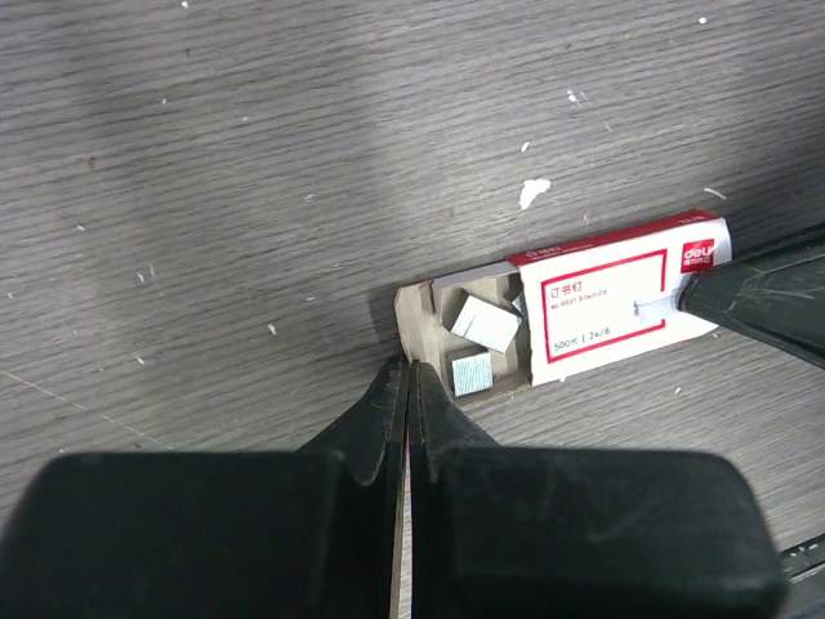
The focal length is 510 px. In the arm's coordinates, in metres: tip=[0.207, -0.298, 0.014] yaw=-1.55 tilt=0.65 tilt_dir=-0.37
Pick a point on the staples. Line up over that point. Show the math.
Staples: at (484, 323)
Going straight down, the gripper lands at: (403, 366)
Error right in the picture ≈ 0.022 m
Error up in the picture ≈ 0.014 m
Picture right, in the arm's axes = (cos(yaw), sin(yaw)) = (cos(-1.55), sin(-1.55)) = (0.021, -1.000)
Picture up, in the arm's axes = (-sin(yaw), cos(yaw)) = (1.000, 0.021)
Move = error right × picture right + error up × picture up = 0.022 × (0.021, -1.000) + 0.014 × (1.000, 0.021) = (0.014, -0.022) m
New position = tip + move = (0.207, -0.298) + (0.014, -0.022) = (0.221, -0.320) m
Length of the move = √(0.014² + (-0.022)²) = 0.026 m
Lined up to begin with (within 0.02 m)? 0.026 ≥ 0.02, so no
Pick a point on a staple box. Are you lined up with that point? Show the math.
Staple box: at (606, 303)
Going straight down, the gripper lands at: (403, 366)
Error right in the picture ≈ 0.059 m
Error up in the picture ≈ 0.019 m
Picture right, in the arm's axes = (cos(yaw), sin(yaw)) = (cos(-1.55), sin(-1.55)) = (0.021, -1.000)
Picture up, in the arm's axes = (-sin(yaw), cos(yaw)) = (1.000, 0.021)
Move = error right × picture right + error up × picture up = 0.059 × (0.021, -1.000) + 0.019 × (1.000, 0.021) = (0.020, -0.059) m
New position = tip + move = (0.207, -0.298) + (0.020, -0.059) = (0.227, -0.357) m
Length of the move = √(0.020² + (-0.059)²) = 0.062 m
Lined up (within 0.02 m)? 0.062 ≥ 0.02, so no
